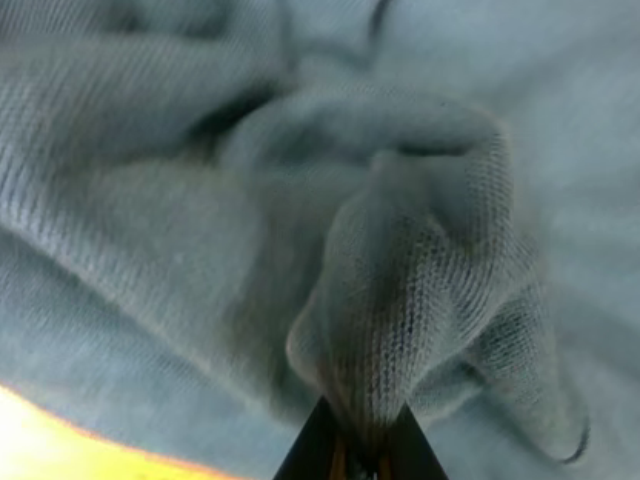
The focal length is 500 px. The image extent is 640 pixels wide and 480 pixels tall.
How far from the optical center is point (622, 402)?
173mm

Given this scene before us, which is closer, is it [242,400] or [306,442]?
[306,442]

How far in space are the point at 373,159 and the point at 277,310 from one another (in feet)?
0.160

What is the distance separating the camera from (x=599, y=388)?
170mm

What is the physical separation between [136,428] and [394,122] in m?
0.114

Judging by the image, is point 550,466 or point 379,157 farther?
point 550,466

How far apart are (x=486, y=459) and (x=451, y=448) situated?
1.5 centimetres

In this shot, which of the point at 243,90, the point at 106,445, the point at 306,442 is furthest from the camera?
the point at 106,445

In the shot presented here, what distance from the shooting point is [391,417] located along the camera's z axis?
78mm

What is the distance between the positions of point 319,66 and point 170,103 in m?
0.040

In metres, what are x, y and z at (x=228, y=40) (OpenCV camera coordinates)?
(-0.023, -0.051, 0.129)

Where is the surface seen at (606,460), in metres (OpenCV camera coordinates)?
(0.106, 0.082, 0.174)

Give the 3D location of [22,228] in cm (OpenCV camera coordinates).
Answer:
(-6.4, -0.3, 11.3)

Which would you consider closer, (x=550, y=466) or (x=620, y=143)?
(x=620, y=143)

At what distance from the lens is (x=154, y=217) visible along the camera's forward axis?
125 mm

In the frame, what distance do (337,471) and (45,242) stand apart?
8.4 centimetres

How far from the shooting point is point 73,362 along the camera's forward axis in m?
0.138

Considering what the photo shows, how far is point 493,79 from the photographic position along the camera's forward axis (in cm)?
14.2

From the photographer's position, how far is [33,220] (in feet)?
0.369

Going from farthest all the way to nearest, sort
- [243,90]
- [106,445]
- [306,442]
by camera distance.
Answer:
1. [106,445]
2. [243,90]
3. [306,442]

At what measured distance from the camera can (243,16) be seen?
0.420ft

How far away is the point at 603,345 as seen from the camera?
0.554 feet
